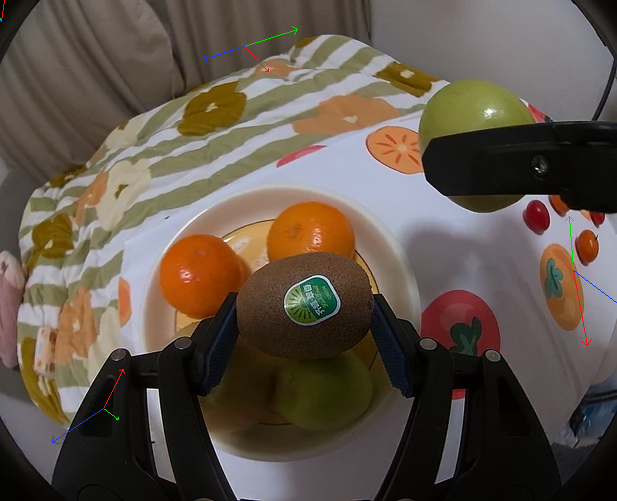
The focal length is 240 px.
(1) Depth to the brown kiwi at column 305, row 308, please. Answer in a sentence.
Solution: In this image, the depth of the brown kiwi at column 305, row 308 is roughly 8.6 cm.
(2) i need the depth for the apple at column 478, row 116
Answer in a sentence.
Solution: The apple at column 478, row 116 has a depth from the camera of 5.4 cm.
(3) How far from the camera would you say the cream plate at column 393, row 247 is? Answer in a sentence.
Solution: The camera is separated from the cream plate at column 393, row 247 by 14.6 cm.
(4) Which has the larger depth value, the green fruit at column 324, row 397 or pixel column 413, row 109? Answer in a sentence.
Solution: Ranking the green fruit at column 324, row 397 and pixel column 413, row 109 by depth, the farther comes out as pixel column 413, row 109.
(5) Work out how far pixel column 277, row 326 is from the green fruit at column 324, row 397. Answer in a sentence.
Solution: The estimated distance from the green fruit at column 324, row 397 to pixel column 277, row 326 is 4.6 cm.
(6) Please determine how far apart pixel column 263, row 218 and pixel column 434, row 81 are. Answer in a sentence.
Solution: Pixel column 434, row 81 lies at a distance from pixel column 263, row 218 of about 77.9 cm.
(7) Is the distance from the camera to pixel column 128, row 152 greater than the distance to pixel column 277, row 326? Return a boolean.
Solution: True
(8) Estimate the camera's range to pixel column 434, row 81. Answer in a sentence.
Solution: Relative to the camera, pixel column 434, row 81 sits at a depth of 57.8 cm.
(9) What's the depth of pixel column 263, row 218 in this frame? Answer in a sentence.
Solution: Pixel column 263, row 218 is at a depth of 20.0 cm.
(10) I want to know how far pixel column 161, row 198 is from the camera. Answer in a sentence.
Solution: As far as I can tell, pixel column 161, row 198 is 52.6 cm from the camera.
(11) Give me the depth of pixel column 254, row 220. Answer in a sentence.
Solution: Pixel column 254, row 220 lies at roughly 20.0 cm from the camera.
